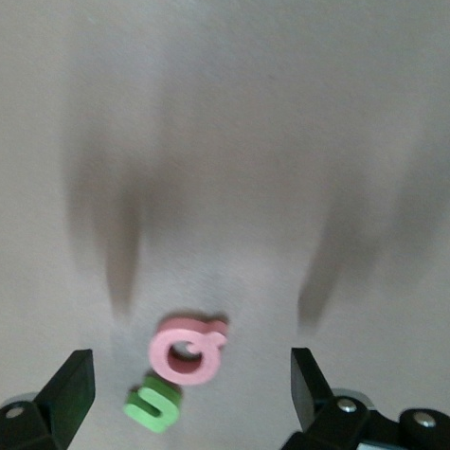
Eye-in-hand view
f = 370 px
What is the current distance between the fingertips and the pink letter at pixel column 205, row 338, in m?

~0.010 meters

